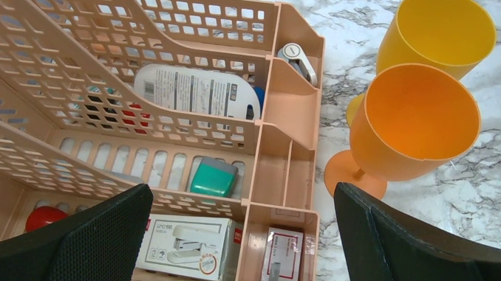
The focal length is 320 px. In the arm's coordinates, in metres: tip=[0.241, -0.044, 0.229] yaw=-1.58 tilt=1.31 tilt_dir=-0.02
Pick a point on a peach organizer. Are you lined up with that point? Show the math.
Peach organizer: at (53, 35)
Where the gripper would land if lowered straight down: (246, 239)
Offset right in the image ≈ -0.139 m
Offset up in the image ≈ 0.130 m
Image right, in the arm's axes = (cos(yaw), sin(yaw)) = (cos(-1.58), sin(-1.58)) = (-0.009, -1.000)
Image up, in the arm's axes = (-sin(yaw), cos(yaw)) = (1.000, -0.009)
Move = offset right · image right + offset up · image up = -0.139 · (-0.009, -1.000) + 0.130 · (1.000, -0.009) = (0.131, 0.138) m
Goal = tip + move = (0.241, -0.044) + (0.131, 0.138) = (0.372, 0.094) m
Distance to move = √(0.131² + 0.138²) = 0.190 m
Lined up (within 0.02 m)? 0.190 ≥ 0.02, so no
